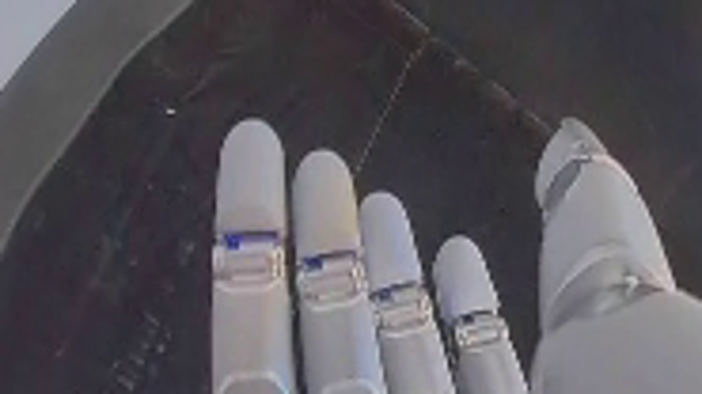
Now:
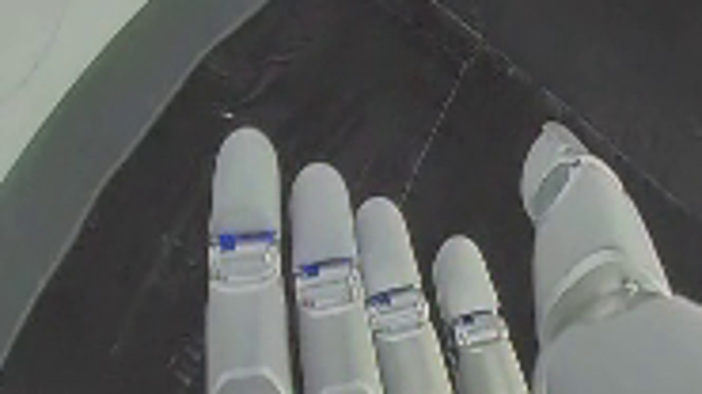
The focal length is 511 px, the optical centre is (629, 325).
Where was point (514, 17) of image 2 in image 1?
[461, 8]
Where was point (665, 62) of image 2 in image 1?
[614, 54]
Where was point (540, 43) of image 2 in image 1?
[487, 35]
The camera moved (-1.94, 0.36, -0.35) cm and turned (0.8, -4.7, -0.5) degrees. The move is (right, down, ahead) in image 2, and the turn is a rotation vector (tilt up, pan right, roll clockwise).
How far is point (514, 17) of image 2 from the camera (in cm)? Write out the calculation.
Same point in image 1: (461, 8)
Lens distortion: too large to triangulate
Depth by eye: about 83.6 cm
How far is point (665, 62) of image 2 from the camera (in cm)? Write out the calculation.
Same point in image 1: (614, 54)
Lens distortion: too large to triangulate
Depth by eye: about 95.0 cm
